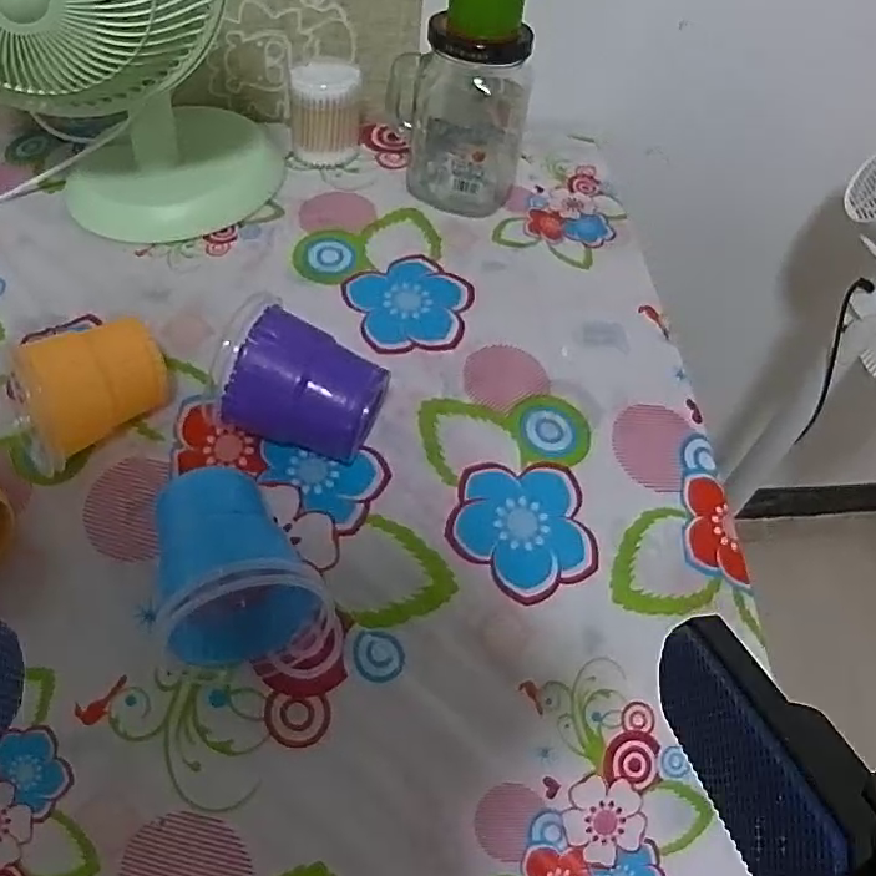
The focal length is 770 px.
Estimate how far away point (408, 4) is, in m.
0.571
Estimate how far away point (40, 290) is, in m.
0.508
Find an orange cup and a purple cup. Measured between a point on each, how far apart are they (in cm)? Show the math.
Orange cup: at (89, 376), depth ≈ 38.2 cm
Purple cup: at (304, 383), depth ≈ 38.3 cm
Difference in the image plane ≈ 11.2 cm
Depth difference = 38.3 − 38.2 = 0.1 cm
Straight-line distance = √(difference in the image plane² + depth difference²) = √(11.2² + 0.1²) = 11.2 cm
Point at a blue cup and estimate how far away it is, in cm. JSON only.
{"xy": [232, 567], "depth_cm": 30.1}
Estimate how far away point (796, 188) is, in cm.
69.1
